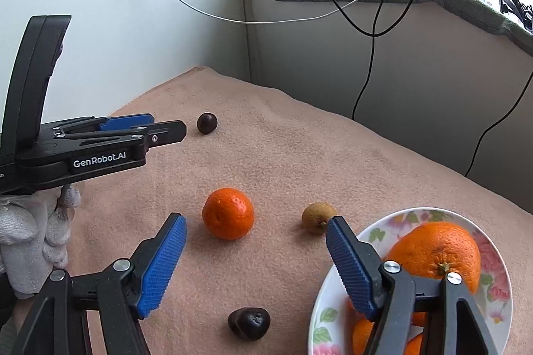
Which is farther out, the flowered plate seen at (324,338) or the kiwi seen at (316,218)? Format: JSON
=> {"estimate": "kiwi"}
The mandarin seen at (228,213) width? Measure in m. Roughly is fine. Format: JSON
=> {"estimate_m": 0.04}
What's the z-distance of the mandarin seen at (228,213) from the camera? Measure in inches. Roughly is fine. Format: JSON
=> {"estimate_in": 7}
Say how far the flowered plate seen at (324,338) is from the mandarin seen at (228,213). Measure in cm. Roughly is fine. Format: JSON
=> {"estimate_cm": 11}
